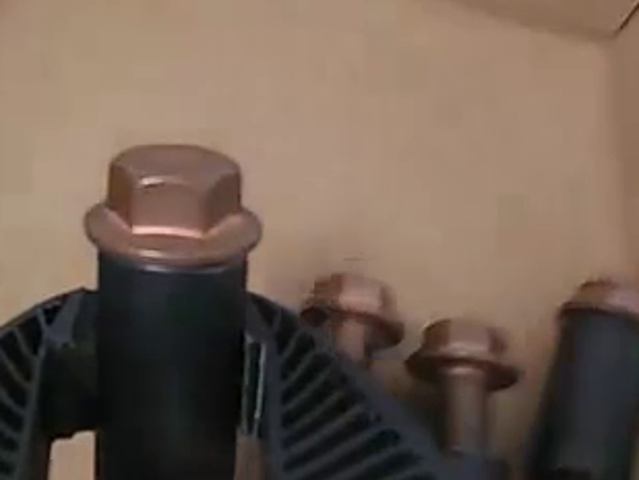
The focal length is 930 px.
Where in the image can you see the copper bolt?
[172, 207]

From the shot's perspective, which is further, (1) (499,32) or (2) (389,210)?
(1) (499,32)

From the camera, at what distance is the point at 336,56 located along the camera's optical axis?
0.761 feet

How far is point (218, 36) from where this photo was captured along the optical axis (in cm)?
22.5

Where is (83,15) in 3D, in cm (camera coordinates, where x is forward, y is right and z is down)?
(21.7, -5.7, -5.4)

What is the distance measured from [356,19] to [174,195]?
14.1 centimetres

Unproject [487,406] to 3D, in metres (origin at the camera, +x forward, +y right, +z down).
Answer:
(0.186, 0.031, 0.031)

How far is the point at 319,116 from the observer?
0.22m

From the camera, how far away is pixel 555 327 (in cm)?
21.1

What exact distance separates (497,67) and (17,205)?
0.418 ft

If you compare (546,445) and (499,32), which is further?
(499,32)

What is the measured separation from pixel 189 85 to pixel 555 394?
0.10m

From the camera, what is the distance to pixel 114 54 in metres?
0.21

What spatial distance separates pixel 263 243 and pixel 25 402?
0.10 meters

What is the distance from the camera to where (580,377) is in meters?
0.19

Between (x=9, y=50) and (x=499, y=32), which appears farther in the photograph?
(x=499, y=32)

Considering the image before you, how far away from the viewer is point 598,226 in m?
0.23

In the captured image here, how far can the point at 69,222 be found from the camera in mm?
191
